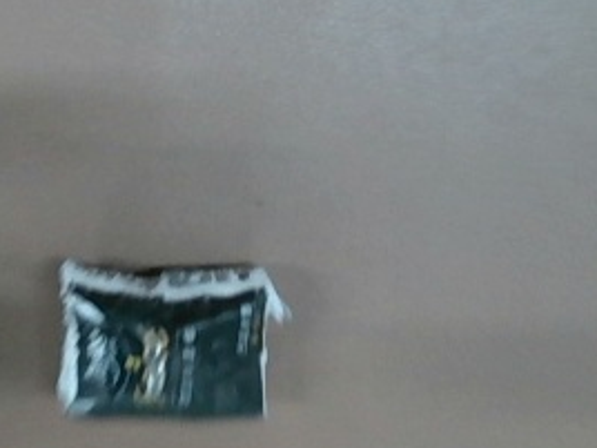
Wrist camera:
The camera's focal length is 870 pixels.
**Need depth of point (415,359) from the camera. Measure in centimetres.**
34.5

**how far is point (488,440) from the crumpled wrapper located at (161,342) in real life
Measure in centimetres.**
13.6

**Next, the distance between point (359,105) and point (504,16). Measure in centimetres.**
5.9

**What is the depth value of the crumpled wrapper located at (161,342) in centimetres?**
31.7

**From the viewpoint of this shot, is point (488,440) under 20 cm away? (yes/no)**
no

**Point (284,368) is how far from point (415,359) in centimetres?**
5.1

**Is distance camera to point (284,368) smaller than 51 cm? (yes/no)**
yes

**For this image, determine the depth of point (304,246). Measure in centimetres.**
33.0

